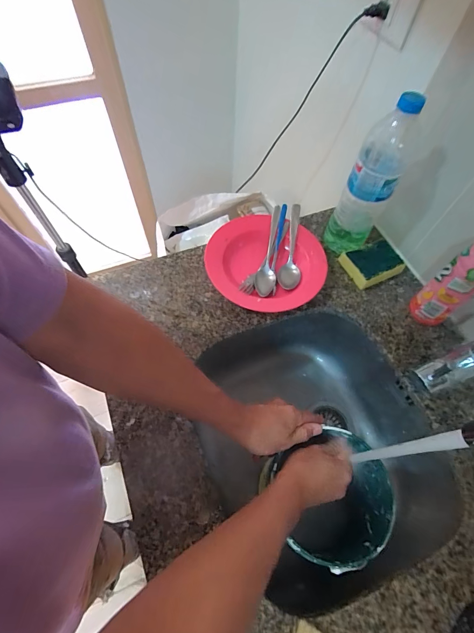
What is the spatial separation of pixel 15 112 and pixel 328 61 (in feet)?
1.91

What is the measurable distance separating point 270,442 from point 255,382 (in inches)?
12.00

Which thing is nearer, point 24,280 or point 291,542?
point 24,280

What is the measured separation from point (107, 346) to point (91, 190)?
3.206 ft

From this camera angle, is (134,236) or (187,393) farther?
(134,236)

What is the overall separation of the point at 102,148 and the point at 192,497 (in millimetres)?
1075

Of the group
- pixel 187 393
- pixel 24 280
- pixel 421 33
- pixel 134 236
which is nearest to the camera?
pixel 24 280

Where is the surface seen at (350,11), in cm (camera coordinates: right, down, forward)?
(15.3, -41.1, 41.4)

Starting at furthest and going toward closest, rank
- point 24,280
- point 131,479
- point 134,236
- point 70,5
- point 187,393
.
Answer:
point 134,236 → point 70,5 → point 131,479 → point 187,393 → point 24,280

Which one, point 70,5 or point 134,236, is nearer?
point 70,5

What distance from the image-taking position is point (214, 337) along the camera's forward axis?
20.32 inches

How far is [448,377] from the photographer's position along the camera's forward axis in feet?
1.35

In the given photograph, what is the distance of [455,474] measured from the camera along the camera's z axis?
0.44 metres

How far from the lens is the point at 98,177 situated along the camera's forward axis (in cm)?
107.1

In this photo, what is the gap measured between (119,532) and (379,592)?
24.09 inches

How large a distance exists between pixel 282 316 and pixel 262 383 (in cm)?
23.7

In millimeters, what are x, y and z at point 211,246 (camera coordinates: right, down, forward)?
(-48, -135, 587)

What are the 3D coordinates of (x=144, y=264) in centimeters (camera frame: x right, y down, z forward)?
(-17.3, -9.8, 57.5)

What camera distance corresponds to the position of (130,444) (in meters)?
0.43

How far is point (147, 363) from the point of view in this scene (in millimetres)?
345

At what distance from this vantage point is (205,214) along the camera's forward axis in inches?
32.45

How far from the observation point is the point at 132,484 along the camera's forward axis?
0.41 meters

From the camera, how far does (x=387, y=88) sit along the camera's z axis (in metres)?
0.55
